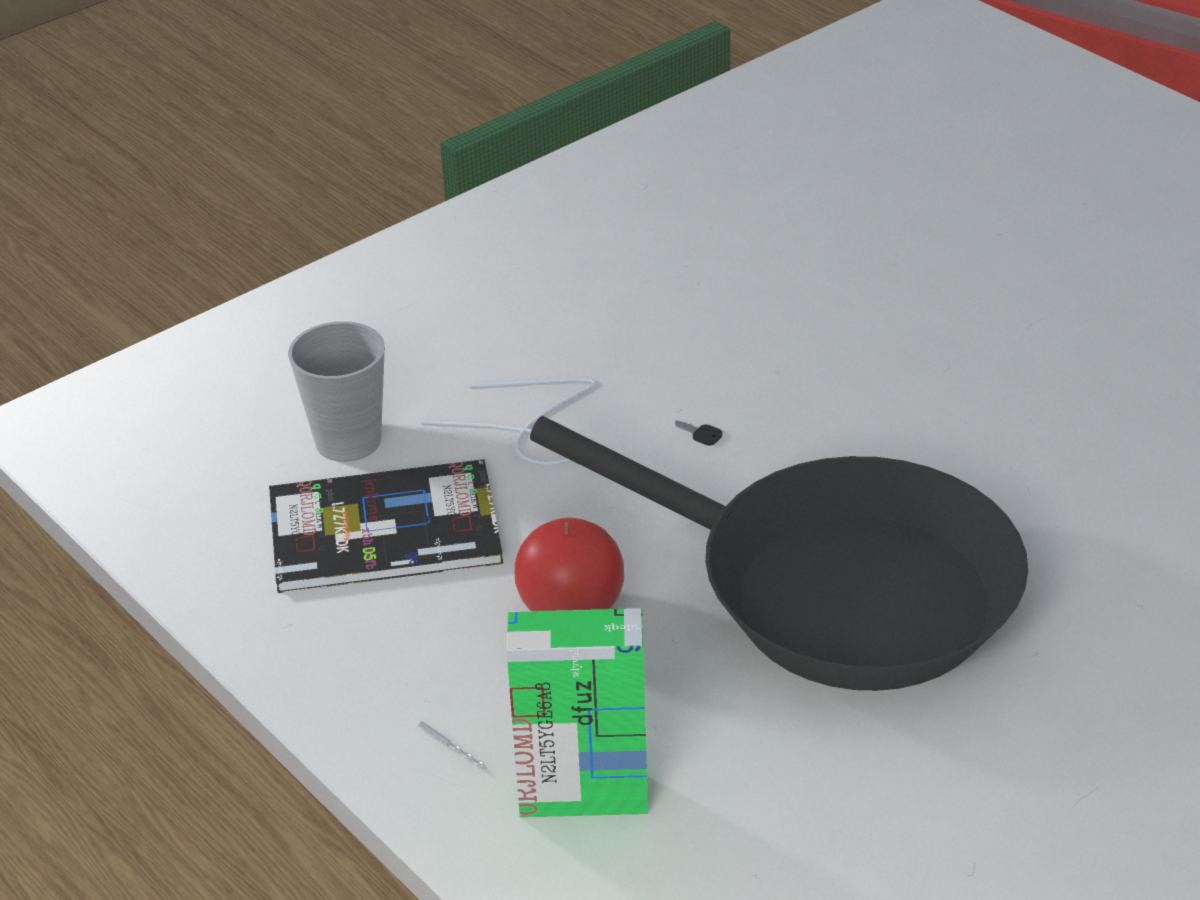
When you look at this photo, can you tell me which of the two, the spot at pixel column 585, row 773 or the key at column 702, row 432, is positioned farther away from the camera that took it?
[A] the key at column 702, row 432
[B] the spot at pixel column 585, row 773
A
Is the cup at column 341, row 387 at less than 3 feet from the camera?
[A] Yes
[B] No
B
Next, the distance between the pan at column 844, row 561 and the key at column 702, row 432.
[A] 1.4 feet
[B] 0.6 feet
B
